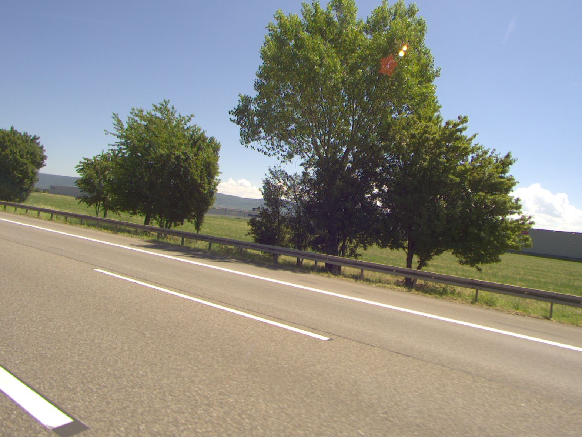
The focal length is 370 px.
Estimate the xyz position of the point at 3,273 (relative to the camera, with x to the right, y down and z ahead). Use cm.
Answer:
(-539, 101, 705)

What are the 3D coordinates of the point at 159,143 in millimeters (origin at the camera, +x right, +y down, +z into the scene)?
(-9845, -5387, 27928)

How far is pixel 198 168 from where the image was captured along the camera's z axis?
87.6ft

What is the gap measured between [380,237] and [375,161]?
3667 mm

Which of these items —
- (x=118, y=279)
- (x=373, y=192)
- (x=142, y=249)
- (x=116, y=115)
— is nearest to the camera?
(x=118, y=279)

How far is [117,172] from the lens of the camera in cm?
3078

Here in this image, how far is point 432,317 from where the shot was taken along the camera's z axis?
27.5 ft

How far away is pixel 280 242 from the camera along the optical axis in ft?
73.2

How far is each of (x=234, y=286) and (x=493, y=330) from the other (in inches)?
233

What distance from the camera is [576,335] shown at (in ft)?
26.3

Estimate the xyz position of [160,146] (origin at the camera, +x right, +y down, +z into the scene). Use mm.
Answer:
(-9881, -5261, 28441)

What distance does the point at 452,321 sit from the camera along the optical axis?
8239 mm

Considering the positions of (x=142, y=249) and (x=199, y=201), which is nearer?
(x=142, y=249)

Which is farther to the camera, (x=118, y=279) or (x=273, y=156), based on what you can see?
(x=273, y=156)

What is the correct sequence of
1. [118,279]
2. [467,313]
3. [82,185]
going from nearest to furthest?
[118,279] → [467,313] → [82,185]

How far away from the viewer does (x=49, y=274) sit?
751 centimetres

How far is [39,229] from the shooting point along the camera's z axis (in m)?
18.4

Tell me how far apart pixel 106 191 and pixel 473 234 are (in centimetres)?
2716

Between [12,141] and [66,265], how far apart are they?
44438mm

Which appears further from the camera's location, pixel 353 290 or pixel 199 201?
pixel 199 201

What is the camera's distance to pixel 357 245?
63.3 feet

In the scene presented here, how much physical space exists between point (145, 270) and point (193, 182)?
1719 centimetres

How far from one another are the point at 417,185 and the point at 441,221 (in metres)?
1.87
